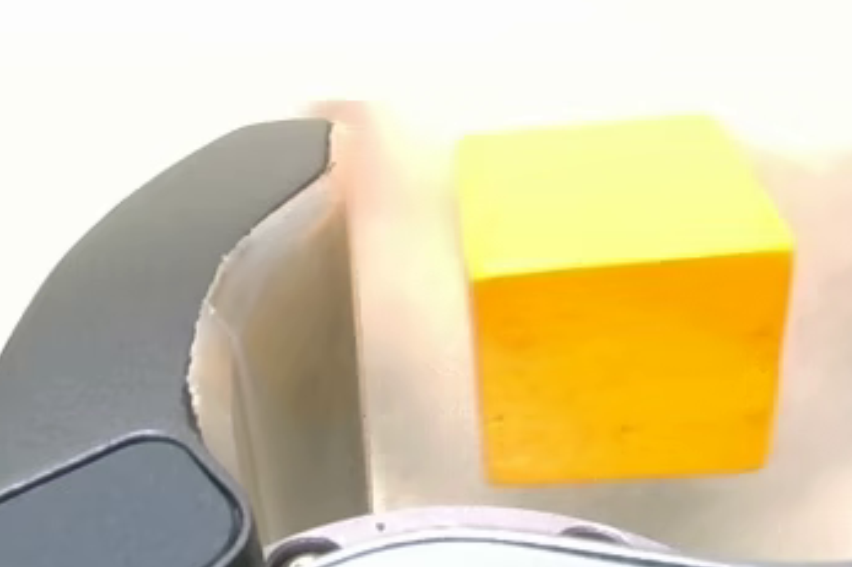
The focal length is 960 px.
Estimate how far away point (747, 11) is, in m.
0.14
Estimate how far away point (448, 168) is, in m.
0.16
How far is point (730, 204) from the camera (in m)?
0.13
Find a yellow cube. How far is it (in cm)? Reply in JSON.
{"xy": [627, 249], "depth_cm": 12.3}
